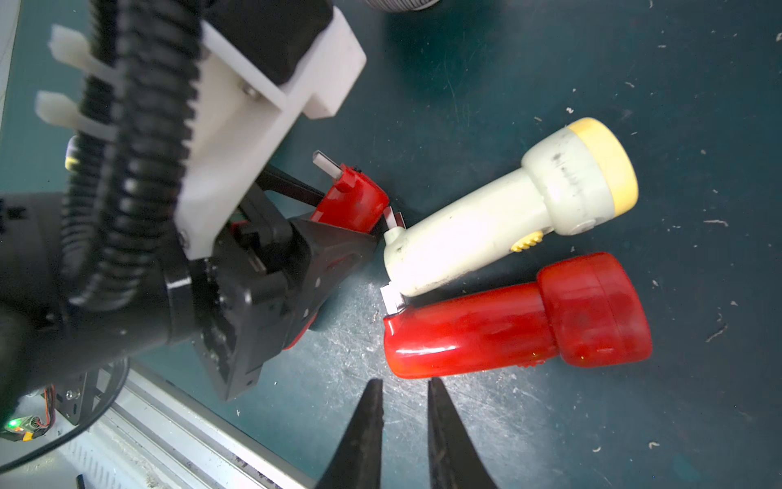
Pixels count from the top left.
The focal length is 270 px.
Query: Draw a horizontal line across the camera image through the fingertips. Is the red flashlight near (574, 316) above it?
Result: Yep
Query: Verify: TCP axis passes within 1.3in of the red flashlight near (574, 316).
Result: Nope
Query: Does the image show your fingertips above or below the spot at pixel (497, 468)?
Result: Above
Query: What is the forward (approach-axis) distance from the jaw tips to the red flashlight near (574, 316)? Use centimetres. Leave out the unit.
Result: 2.9
